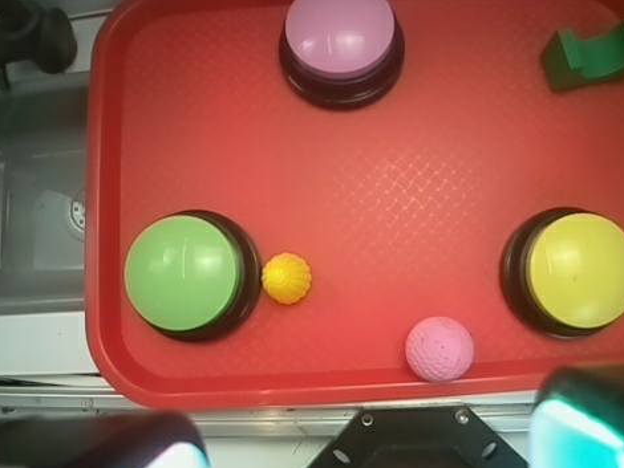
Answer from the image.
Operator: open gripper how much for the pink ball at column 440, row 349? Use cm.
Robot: 4.2
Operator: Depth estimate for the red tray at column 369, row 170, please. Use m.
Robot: 0.305
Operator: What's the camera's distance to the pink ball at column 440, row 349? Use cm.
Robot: 25.9
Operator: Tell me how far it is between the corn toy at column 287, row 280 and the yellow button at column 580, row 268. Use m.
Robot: 0.179
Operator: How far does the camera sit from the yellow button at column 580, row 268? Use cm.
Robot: 26.5
